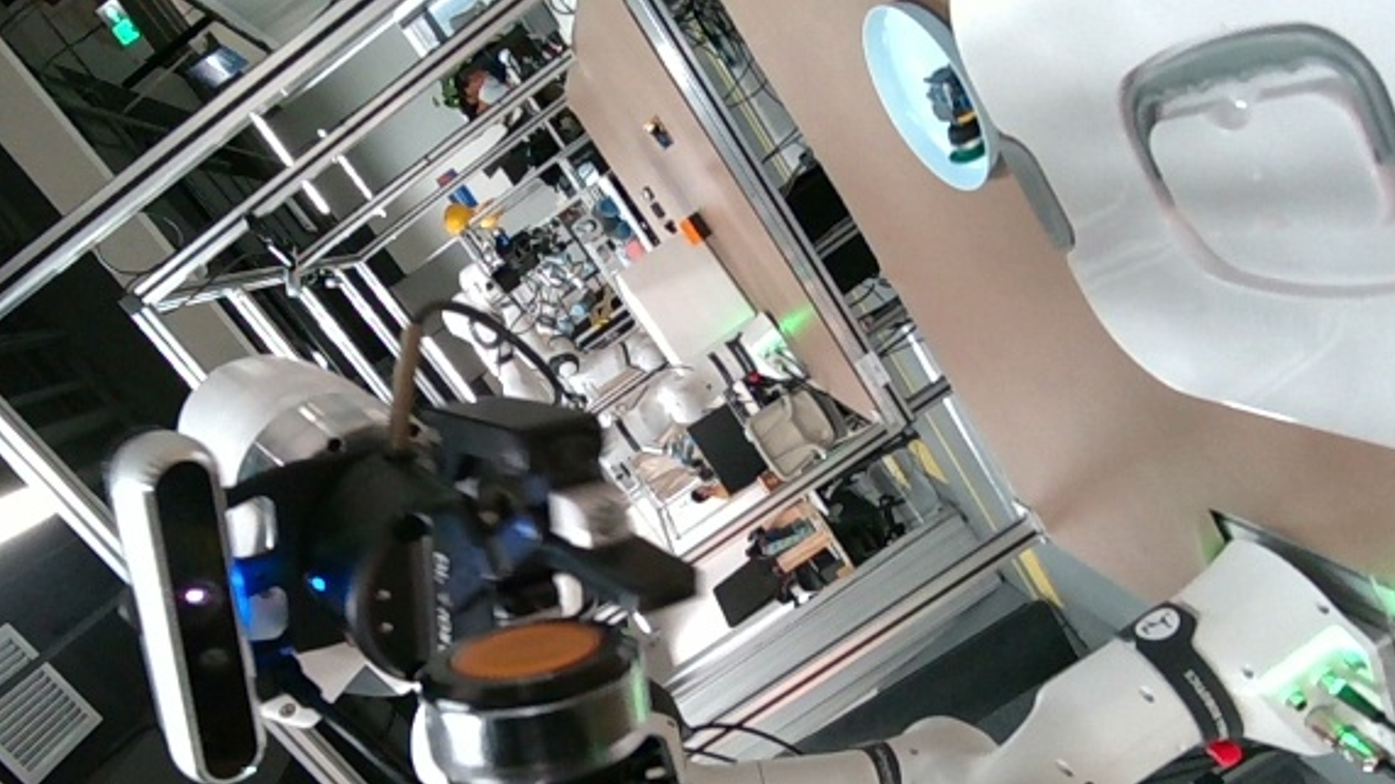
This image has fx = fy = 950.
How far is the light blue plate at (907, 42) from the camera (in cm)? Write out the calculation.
Physical size ≈ 17.6 cm
Edges: (888, 6), (971, 189)
Apparent size = √((971 - 888)² + (189 - 6)²) = 201 px
Depth = focal length × physical size / apparent size = 950 × 17.6 / 201 = 83.2 cm
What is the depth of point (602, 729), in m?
0.136
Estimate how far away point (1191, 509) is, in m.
0.929
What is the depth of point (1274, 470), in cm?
73.8
